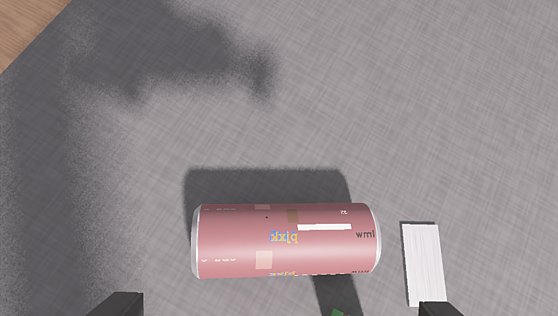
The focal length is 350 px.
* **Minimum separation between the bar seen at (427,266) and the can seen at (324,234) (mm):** 39
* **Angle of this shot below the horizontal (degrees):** 72
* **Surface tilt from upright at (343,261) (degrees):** 49
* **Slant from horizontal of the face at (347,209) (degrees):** 49
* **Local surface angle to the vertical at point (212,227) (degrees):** 74
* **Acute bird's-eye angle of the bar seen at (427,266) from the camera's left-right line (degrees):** 90
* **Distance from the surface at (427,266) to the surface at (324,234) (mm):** 114
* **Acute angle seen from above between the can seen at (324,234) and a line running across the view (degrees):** 2
